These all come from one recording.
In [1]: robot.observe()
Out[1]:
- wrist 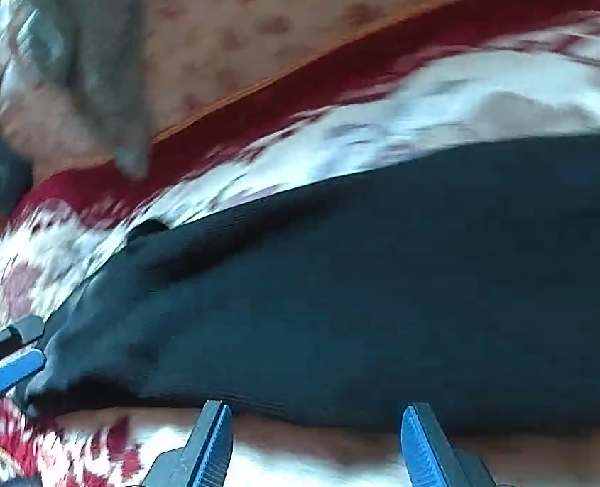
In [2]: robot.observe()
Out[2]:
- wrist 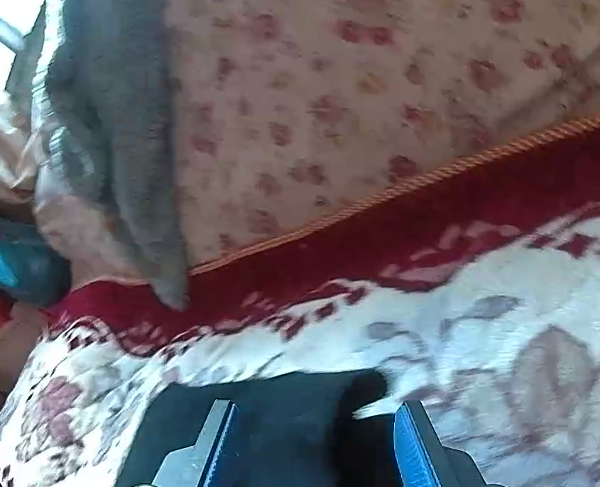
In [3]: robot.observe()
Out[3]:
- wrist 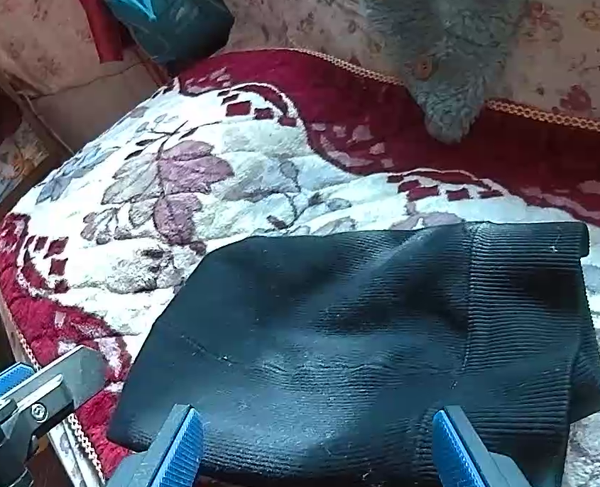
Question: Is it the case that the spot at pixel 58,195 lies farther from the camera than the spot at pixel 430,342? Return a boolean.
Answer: true

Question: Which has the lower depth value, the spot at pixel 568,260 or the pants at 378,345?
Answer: the spot at pixel 568,260

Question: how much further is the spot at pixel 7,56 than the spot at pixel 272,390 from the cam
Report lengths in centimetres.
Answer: 94.7 cm

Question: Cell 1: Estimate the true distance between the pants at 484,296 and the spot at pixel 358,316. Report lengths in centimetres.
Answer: 4.8 cm

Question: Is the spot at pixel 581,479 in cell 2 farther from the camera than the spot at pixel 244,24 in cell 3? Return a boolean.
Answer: false

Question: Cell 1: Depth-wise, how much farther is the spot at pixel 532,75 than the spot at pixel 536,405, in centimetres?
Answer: 11.0 cm

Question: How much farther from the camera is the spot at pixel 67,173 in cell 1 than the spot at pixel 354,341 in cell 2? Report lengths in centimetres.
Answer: 42.2 cm

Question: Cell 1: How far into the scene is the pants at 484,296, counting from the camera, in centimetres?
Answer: 12.6 cm

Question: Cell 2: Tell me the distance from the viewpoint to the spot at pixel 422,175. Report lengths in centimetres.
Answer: 37.7 cm

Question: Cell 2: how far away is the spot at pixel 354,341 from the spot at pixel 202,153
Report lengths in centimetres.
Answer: 33.6 cm

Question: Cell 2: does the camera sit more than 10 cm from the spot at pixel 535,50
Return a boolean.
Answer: true

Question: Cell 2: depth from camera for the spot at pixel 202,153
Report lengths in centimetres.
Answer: 53.8 cm

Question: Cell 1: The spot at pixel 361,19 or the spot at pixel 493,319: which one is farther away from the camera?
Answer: the spot at pixel 361,19

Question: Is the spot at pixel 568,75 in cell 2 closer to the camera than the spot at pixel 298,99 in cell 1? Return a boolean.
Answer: true

